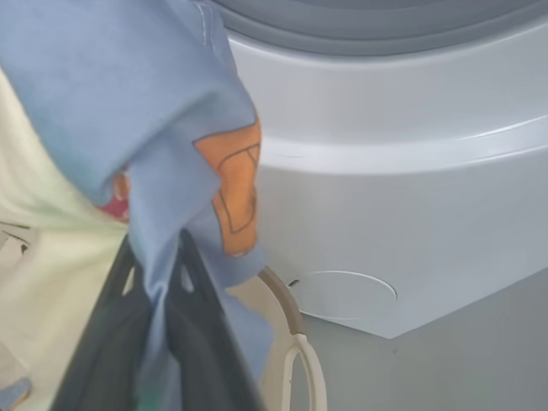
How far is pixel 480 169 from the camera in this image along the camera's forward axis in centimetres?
28.5

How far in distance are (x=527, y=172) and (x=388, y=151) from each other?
79mm

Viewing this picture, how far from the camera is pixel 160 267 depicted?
0.257 ft

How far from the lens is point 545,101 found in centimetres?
26.0

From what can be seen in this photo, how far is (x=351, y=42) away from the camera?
0.235 metres

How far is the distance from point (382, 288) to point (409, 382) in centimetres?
15.1

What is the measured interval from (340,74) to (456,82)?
62mm

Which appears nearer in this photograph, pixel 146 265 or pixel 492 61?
pixel 146 265

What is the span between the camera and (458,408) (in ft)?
1.680

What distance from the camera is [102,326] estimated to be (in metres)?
0.067

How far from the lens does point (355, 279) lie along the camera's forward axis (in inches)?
15.91

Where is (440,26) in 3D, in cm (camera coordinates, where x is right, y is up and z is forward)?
(8.3, 9.1, 22.5)

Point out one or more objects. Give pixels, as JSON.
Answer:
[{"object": "clothes", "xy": [120, 65]}]

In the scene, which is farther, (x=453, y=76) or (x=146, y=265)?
(x=453, y=76)

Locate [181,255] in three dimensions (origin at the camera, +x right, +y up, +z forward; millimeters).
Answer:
(-19, -10, 85)

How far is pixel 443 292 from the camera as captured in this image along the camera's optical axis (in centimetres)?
41.1

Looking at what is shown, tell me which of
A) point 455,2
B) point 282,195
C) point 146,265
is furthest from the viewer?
point 282,195

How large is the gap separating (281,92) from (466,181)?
5.18 inches
